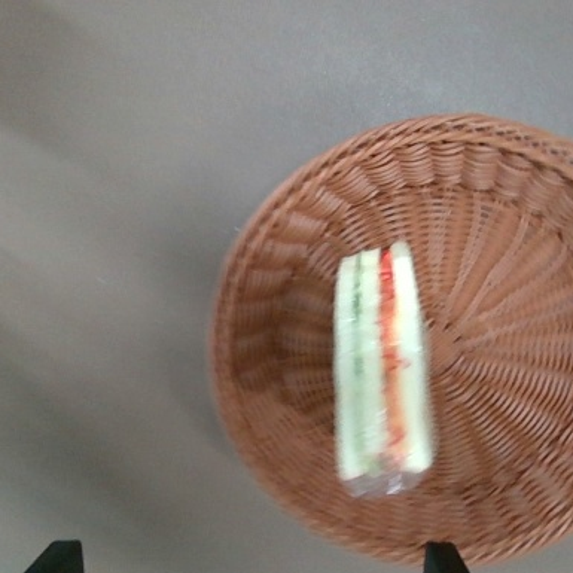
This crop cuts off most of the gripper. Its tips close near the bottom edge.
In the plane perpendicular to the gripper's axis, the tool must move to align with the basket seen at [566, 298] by 0.189 m right and 0.059 m up.
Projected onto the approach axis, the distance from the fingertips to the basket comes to 0.231 m.
